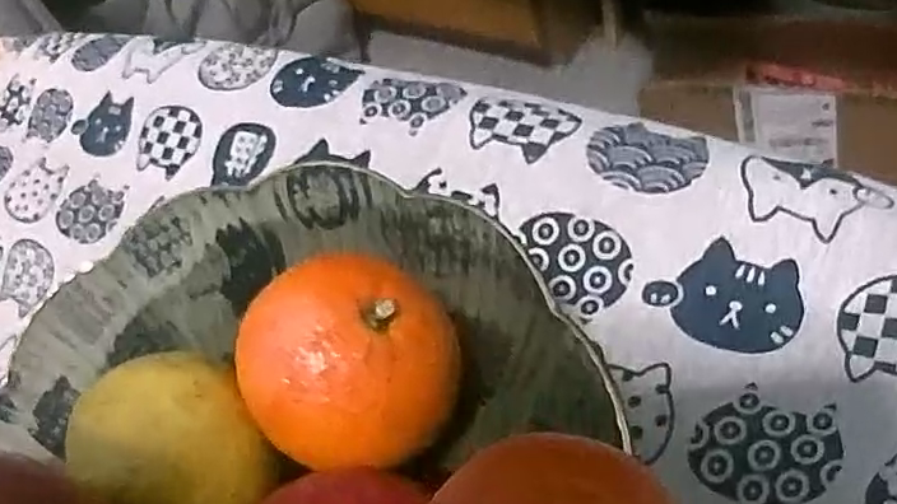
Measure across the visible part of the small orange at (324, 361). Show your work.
Physical size ≈ 6.2 cm
Edge pixels: (235, 361), (460, 361)
Size in the image = 460 − 235 = 225 px
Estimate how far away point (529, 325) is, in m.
0.238
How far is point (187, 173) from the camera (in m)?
0.310
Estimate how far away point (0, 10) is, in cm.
40.5
